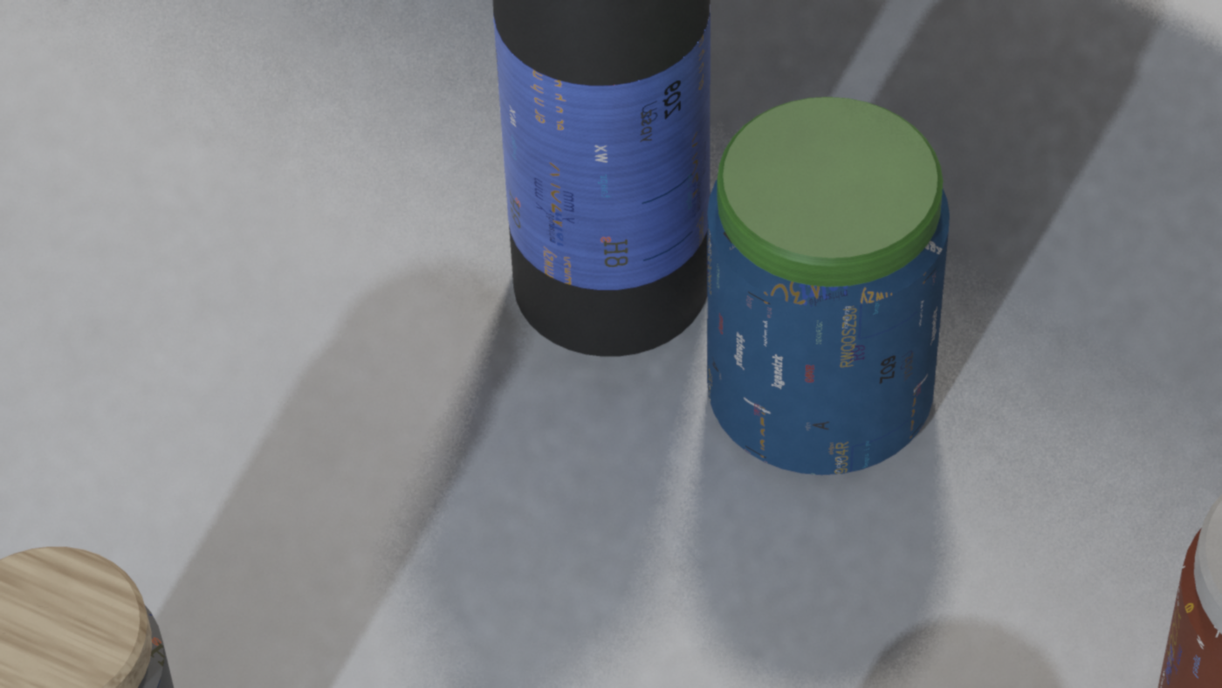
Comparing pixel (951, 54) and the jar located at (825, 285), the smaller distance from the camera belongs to the jar located at (825, 285).
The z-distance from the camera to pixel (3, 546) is 117.7 cm.
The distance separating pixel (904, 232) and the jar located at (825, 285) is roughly 3.2 cm.
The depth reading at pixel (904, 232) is 109.9 cm.
